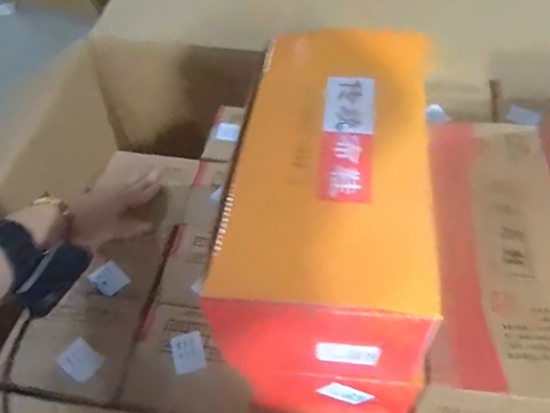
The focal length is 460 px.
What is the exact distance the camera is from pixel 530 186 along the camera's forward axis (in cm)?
44.1

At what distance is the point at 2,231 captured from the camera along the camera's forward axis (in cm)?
40.8

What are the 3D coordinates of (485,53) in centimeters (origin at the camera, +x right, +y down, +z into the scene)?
(35.1, -25.3, 76.0)

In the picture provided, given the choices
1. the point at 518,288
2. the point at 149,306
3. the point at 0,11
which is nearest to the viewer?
the point at 518,288

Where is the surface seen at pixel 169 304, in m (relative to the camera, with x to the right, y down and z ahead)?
(-0.113, 0.105, 0.488)

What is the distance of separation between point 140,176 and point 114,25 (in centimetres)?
42.5

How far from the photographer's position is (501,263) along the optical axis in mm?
390

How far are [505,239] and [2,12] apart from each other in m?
2.44

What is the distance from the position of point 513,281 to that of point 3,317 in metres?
0.48

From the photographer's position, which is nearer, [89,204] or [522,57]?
[89,204]

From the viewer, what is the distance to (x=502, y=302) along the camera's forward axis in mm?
367

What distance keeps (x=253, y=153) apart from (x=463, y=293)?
0.21m

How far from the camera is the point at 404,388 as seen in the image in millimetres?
339

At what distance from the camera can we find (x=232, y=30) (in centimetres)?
97.0

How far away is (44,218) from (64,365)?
15.0 cm

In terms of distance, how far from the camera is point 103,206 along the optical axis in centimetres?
52.5

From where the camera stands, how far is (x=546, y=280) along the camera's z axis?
1.246ft

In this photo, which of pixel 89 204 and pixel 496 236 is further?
pixel 89 204

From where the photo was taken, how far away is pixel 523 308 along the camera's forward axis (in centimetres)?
36.3

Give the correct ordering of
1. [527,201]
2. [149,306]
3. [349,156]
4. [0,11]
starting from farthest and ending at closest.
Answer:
[0,11], [149,306], [527,201], [349,156]

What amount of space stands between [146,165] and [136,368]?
276 millimetres

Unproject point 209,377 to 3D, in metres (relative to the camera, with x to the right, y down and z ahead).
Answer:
(-0.065, 0.170, 0.449)

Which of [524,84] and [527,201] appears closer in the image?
[527,201]
